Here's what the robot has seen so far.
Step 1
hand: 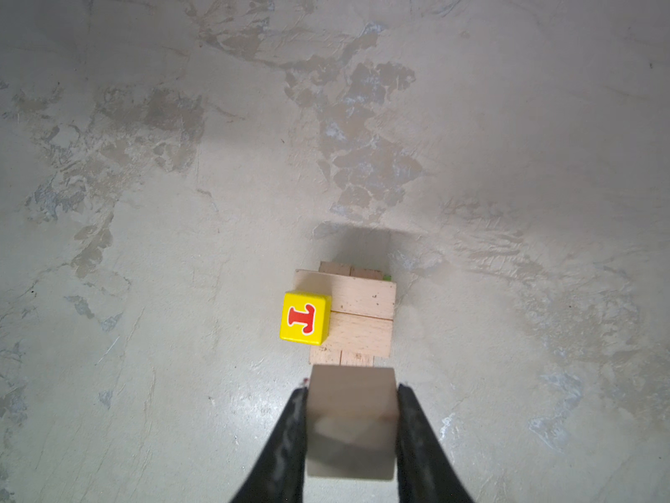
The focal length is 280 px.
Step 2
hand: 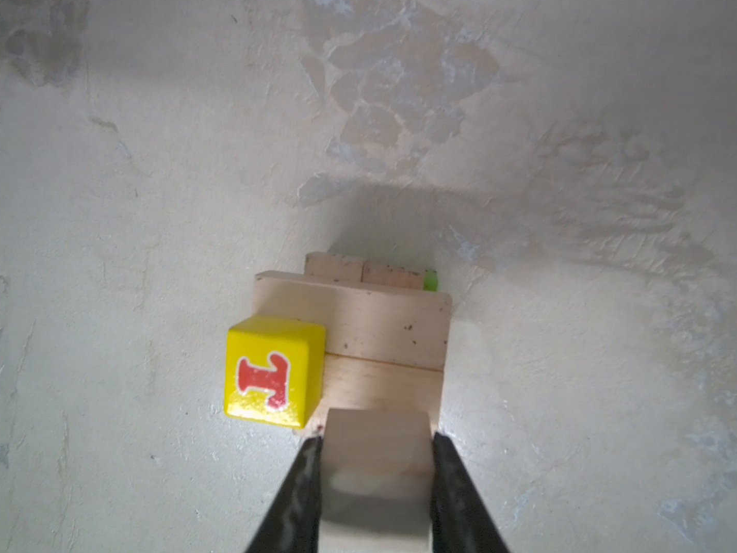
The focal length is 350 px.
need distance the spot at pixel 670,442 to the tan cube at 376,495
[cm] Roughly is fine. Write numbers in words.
seventeen centimetres

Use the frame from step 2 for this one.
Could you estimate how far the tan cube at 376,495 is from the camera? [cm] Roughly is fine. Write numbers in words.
nine centimetres

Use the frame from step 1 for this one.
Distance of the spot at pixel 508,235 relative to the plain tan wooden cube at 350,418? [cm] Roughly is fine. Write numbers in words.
twenty-two centimetres

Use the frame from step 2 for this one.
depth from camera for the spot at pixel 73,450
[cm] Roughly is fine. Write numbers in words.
twenty-three centimetres

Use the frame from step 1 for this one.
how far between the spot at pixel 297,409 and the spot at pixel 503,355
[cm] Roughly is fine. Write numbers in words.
twenty-two centimetres

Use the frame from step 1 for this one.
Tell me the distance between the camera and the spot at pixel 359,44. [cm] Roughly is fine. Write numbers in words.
twenty-seven centimetres

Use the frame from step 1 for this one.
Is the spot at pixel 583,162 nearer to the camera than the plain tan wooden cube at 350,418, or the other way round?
the plain tan wooden cube at 350,418

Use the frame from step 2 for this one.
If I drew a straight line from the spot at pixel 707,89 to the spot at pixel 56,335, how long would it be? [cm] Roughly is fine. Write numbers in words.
thirty-seven centimetres

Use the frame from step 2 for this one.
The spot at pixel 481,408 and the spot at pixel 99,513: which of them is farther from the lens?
the spot at pixel 99,513

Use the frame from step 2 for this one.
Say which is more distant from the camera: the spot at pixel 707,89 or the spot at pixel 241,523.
the spot at pixel 241,523

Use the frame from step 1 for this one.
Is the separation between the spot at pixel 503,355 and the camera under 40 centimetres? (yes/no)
yes

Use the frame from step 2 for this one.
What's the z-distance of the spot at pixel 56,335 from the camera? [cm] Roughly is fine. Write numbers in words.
twenty-two centimetres

